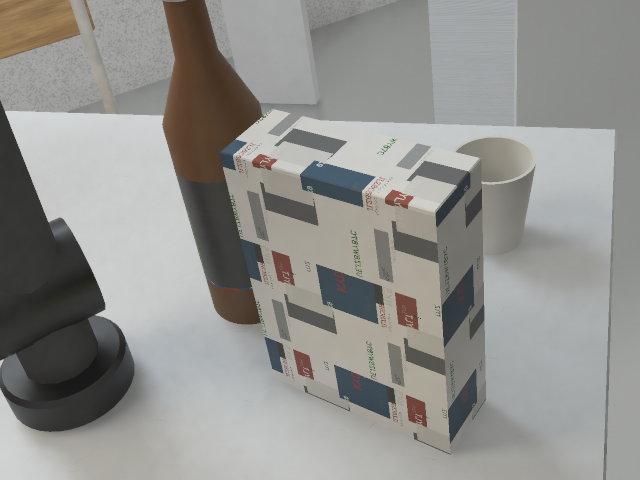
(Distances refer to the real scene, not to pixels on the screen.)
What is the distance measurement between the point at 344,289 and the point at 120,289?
311mm

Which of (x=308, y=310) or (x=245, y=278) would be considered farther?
(x=245, y=278)

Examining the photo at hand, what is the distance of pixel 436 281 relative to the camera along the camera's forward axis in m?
0.51

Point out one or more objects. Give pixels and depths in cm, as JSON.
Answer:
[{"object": "cup", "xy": [503, 195], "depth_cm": 72.3}]

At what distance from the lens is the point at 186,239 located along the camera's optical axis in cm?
85.4

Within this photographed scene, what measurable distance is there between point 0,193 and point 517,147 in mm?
432

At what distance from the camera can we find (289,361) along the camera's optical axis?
2.181 ft

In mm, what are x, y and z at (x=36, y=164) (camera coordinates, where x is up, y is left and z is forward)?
(87, 326, 1002)

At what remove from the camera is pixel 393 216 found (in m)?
0.50

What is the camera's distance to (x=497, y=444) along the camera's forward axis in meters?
0.62

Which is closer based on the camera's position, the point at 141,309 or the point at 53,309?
the point at 53,309

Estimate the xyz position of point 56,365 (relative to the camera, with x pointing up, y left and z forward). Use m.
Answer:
(-0.096, 0.201, 0.664)

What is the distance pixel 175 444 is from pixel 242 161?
0.24 meters

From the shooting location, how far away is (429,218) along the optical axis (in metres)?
0.49

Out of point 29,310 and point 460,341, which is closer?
point 460,341

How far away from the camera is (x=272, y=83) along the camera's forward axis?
285.7 centimetres

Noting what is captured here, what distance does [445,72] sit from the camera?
222.1 centimetres

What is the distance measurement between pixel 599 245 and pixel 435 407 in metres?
0.27
